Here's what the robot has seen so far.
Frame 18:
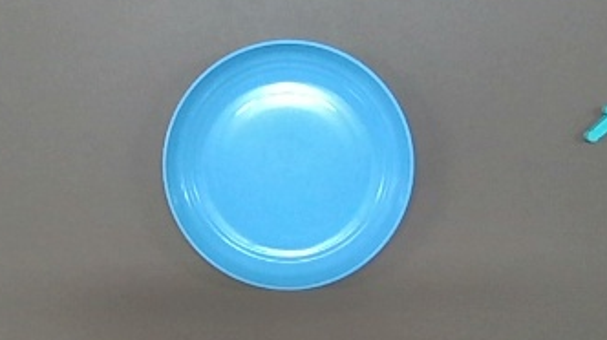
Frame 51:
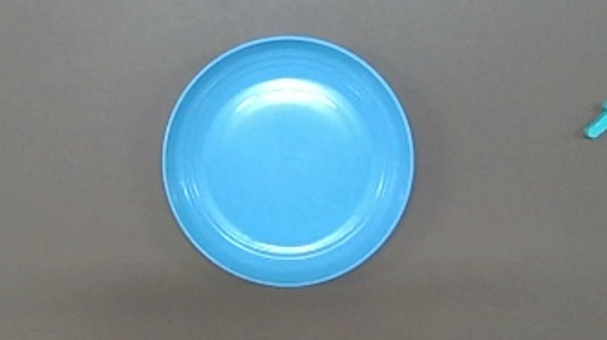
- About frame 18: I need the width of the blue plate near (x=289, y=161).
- The real-world width of the blue plate near (x=289, y=161) is close to 19.8cm.
